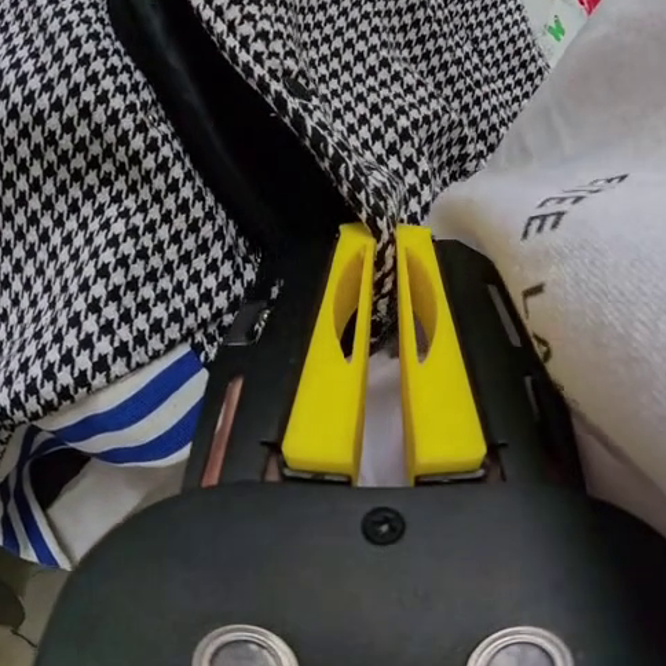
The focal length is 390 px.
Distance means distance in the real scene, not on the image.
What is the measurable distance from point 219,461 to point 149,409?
15.0cm

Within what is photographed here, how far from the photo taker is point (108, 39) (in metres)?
0.157

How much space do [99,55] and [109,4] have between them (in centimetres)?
4.2

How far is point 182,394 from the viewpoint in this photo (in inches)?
8.45

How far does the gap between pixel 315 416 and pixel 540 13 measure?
1.477ft

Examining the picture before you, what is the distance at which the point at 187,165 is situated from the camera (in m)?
0.200

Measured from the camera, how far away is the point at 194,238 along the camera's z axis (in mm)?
210

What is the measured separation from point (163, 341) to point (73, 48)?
167 millimetres

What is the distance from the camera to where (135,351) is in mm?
191

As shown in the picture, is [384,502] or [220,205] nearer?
[384,502]

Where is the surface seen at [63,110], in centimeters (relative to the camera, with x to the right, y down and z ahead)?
(-15.0, -10.3, 15.7)

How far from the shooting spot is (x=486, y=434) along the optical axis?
0.070m

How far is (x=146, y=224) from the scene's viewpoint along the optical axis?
0.201m

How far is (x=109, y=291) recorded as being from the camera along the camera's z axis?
18.7cm

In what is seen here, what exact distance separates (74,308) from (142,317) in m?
0.036

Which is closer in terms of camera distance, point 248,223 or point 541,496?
point 541,496

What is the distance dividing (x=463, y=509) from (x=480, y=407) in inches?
0.93

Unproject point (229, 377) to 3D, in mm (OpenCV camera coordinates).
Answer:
(-22, 10, 83)

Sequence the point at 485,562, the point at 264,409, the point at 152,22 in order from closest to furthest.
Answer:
1. the point at 485,562
2. the point at 264,409
3. the point at 152,22

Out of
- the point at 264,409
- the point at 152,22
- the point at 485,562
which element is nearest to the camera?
the point at 485,562

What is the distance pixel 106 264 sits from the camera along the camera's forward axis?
18.8 cm

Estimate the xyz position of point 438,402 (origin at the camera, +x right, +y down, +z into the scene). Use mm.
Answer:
(20, 14, 75)

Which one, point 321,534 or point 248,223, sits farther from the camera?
point 248,223
